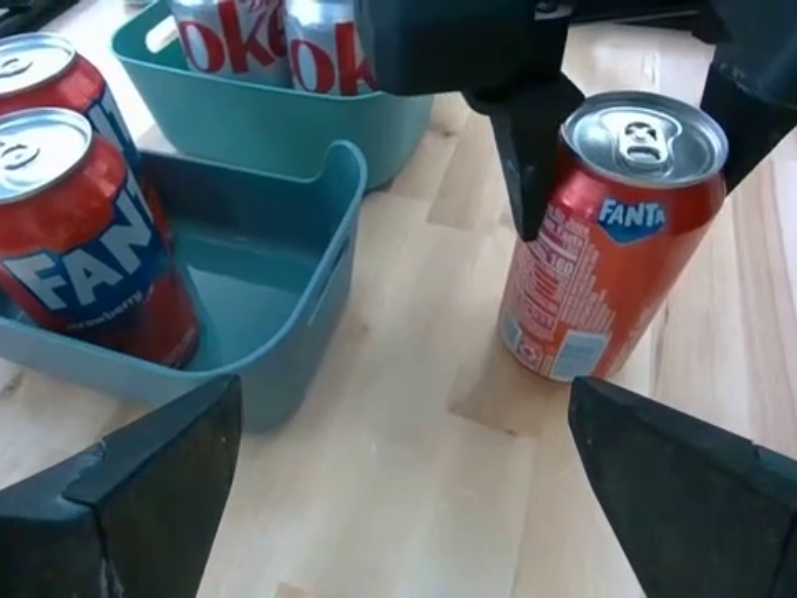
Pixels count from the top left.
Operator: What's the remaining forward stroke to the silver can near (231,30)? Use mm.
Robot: 236mm
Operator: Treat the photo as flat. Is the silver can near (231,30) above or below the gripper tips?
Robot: Above
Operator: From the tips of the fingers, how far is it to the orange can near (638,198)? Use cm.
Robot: 11.3cm
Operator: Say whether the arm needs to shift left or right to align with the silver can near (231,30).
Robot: Left
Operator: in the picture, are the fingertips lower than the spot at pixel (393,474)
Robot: No
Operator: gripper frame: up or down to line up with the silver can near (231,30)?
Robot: Up
